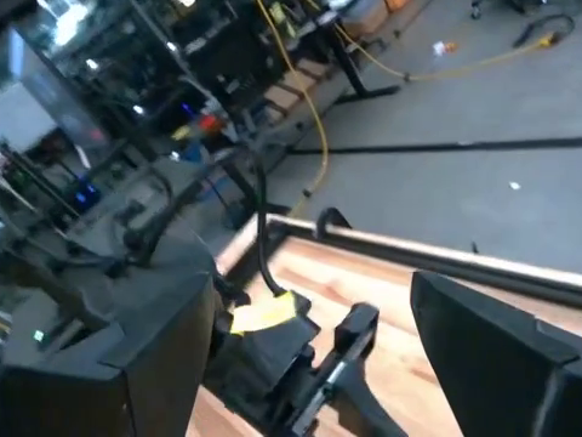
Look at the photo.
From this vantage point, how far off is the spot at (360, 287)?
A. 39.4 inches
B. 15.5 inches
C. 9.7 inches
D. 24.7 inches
D. 24.7 inches
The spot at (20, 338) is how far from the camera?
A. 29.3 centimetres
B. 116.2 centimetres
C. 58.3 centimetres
B. 116.2 centimetres
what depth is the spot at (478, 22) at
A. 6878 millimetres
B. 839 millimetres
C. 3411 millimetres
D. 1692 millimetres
C. 3411 millimetres
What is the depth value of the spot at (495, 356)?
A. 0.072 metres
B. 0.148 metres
A. 0.072 metres
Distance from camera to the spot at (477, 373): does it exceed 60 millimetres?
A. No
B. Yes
B. Yes
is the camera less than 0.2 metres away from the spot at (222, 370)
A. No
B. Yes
A. No
